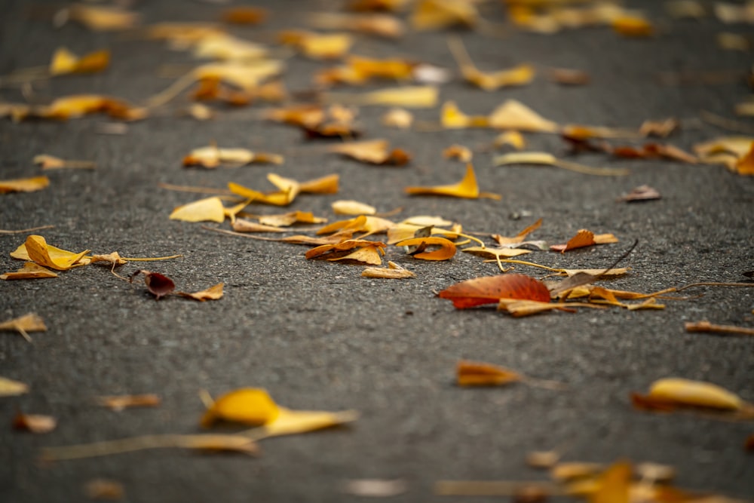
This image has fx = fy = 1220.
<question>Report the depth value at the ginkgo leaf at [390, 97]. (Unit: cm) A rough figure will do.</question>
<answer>105</answer>
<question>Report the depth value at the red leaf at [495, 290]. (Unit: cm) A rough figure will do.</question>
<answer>67</answer>
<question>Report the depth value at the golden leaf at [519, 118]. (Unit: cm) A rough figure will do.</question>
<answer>98</answer>
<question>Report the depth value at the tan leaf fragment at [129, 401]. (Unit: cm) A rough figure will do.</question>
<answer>59</answer>
